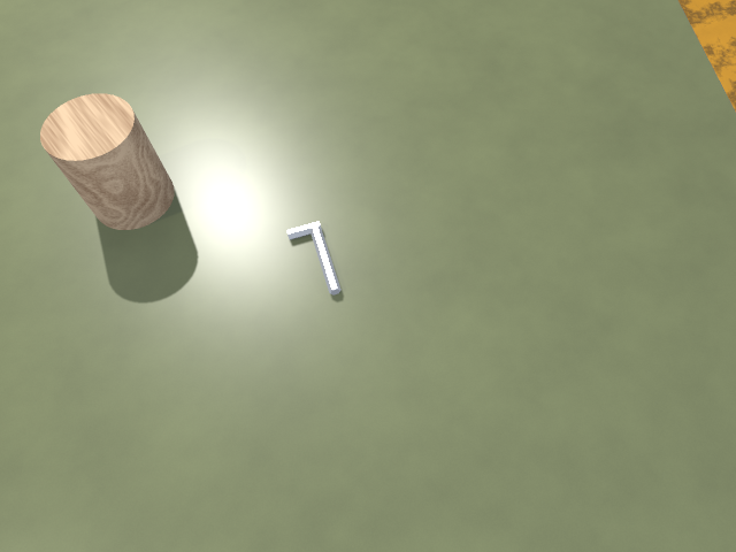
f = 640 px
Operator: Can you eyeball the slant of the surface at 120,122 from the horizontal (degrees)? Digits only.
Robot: 0
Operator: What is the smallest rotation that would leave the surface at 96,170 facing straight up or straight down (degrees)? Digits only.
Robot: 90
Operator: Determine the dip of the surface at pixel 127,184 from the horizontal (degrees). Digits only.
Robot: 90
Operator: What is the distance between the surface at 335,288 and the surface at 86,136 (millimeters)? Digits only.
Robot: 183
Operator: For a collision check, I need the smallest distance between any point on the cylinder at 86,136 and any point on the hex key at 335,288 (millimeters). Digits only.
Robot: 93
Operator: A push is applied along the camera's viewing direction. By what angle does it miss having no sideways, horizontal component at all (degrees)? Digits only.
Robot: 31
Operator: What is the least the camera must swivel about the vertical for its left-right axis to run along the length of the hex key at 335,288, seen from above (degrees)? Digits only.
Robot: 73
